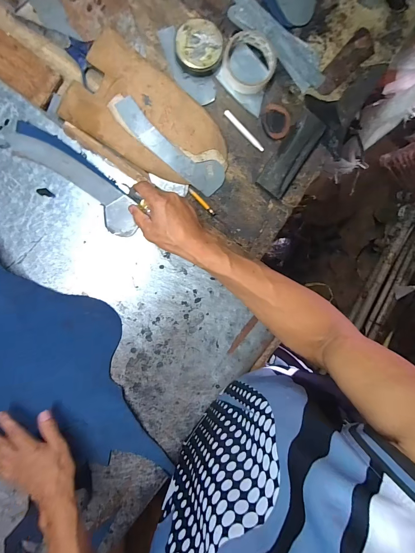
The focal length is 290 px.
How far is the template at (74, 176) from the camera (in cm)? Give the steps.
Endpoints: (13, 132), (136, 231)
Physical size ≈ 24.8 cm
Size in pixels = √((136 - 13)² + (231 - 132)²) = 158 px
Distance from the camera = focal length · physical size / size in pixels = 290 · 24.8 / 158 = 45.5 cm
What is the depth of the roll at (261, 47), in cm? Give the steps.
Endpoints: (248, 30), (248, 95)
Physical size ≈ 10.7 cm
Size in pixels = 95 - 30 = 65 px
Distance from the camera = focal length · physical size / size in pixels = 290 · 10.7 / 65 = 47.7 cm
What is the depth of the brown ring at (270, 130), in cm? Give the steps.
Endpoints: (276, 103), (276, 141)
Physical size ≈ 6.5 cm
Size in pixels = 141 - 103 = 38 px
Distance from the camera = focal length · physical size / size in pixels = 290 · 6.5 / 38 = 49.6 cm
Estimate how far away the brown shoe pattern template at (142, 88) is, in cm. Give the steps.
Endpoints: (75, 82), (224, 178)
Physical size ≈ 29.1 cm
Size in pixels = √((224 - 75)² + (178 - 82)²) = 177 px
Distance from the camera = focal length · physical size / size in pixels = 290 · 29.1 / 177 = 47.7 cm
